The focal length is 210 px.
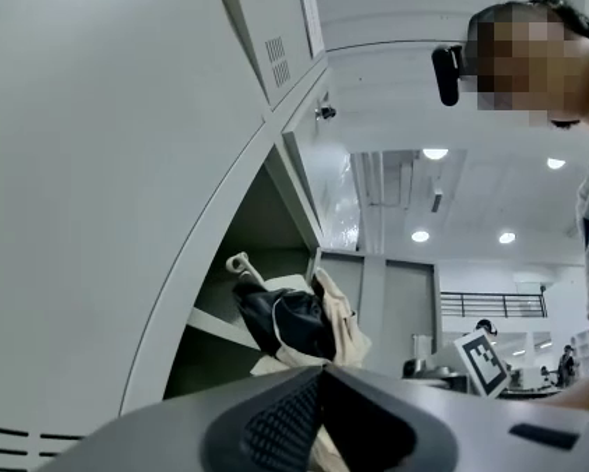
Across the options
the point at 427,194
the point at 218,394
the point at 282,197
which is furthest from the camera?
the point at 427,194

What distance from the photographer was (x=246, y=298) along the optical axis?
0.16 meters

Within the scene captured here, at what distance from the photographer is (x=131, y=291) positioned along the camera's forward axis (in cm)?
10.8

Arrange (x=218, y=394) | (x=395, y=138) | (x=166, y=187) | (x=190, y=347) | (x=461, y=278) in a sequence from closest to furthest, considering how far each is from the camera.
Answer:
(x=218, y=394) → (x=166, y=187) → (x=190, y=347) → (x=395, y=138) → (x=461, y=278)

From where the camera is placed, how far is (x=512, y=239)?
386.4 centimetres

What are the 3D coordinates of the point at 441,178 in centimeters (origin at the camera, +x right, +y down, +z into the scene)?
(290.8, -125.6, 363.7)

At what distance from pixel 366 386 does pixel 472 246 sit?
6.59 meters

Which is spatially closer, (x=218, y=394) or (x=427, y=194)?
(x=218, y=394)

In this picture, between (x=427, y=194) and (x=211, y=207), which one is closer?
(x=211, y=207)

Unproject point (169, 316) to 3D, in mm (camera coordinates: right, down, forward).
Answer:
(-88, 53, 130)

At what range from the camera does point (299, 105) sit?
1.103 feet

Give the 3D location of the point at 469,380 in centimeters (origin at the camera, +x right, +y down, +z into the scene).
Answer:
(15.0, 12.1, 11.9)

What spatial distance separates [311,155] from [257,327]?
302 millimetres

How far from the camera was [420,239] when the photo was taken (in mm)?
5062

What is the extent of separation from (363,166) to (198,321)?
426.4cm

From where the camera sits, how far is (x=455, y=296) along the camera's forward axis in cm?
477.7

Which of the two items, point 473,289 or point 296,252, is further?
point 473,289

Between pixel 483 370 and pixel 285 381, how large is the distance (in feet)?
0.64

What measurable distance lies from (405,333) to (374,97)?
1.58 meters

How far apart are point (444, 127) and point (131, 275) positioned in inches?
66.46

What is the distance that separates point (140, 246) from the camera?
0.380ft

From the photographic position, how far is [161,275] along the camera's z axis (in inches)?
5.04

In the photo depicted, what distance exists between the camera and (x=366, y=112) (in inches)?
55.62
